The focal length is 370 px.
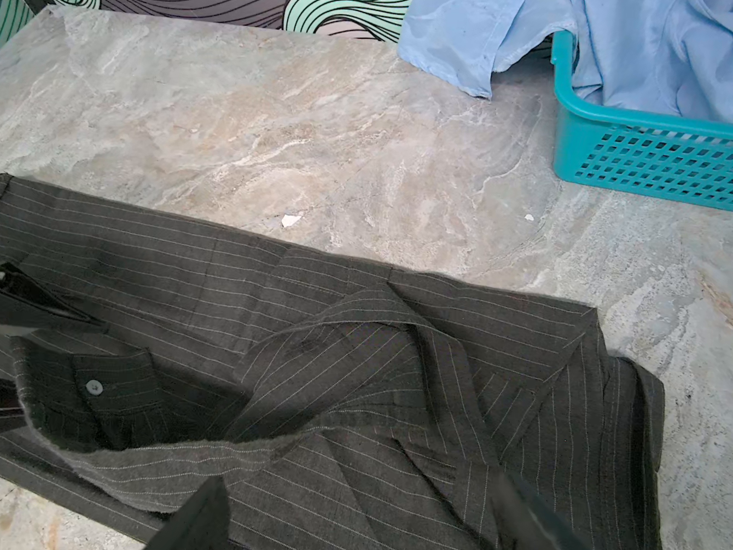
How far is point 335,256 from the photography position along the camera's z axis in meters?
0.367

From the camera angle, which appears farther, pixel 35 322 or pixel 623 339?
pixel 623 339

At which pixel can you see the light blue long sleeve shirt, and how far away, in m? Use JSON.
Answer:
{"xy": [674, 34], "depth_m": 0.381}

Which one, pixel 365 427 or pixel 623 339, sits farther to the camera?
pixel 623 339

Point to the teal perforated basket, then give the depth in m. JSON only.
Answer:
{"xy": [707, 161], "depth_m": 0.323}

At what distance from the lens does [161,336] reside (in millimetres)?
322

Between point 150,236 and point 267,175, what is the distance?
138 millimetres

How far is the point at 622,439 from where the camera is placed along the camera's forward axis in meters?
0.274

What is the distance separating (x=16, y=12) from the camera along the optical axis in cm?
62.4

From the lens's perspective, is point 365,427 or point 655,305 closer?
point 365,427

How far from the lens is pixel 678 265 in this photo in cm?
35.2

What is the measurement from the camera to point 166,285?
0.344 meters

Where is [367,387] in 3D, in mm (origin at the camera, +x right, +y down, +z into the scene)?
(0, 83, 287)

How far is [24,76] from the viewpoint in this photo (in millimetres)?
532

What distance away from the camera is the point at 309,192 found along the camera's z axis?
0.409 meters

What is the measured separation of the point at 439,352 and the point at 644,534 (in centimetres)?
17.1

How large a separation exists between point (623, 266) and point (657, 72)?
8.15 inches

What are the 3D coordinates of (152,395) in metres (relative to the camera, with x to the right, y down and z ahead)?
(-0.175, 0.093, 0.295)

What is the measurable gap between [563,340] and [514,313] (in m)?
0.042
